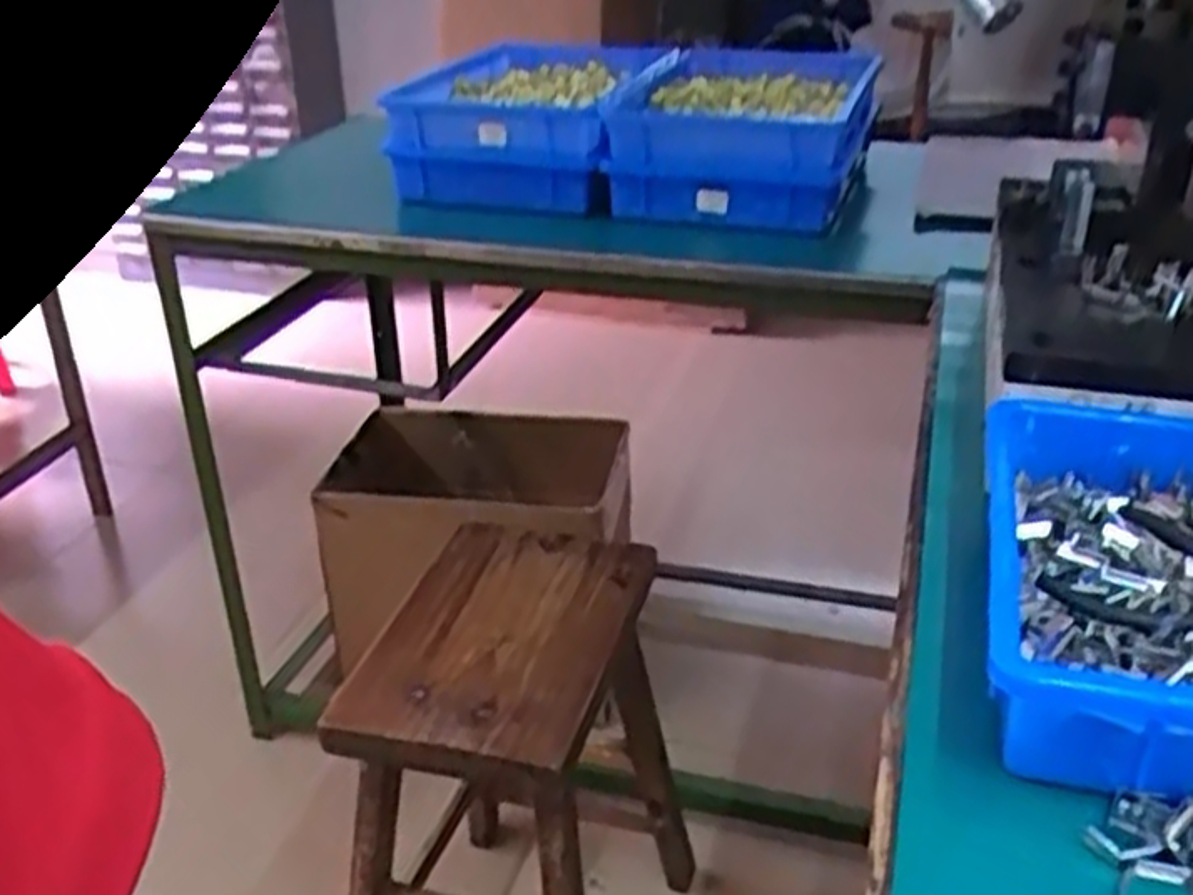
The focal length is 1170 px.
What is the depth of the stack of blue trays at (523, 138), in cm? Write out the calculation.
Edge pixels: (397, 194), (668, 50)
True span ≈ 34.6 cm
Apparent span = sqrt((668 - 397)^2 + (194 - 50)^2) = 307 px
Distance from the camera = focal length * true span / apparent span = 1170 * 34.6 / 307 = 131.9 cm
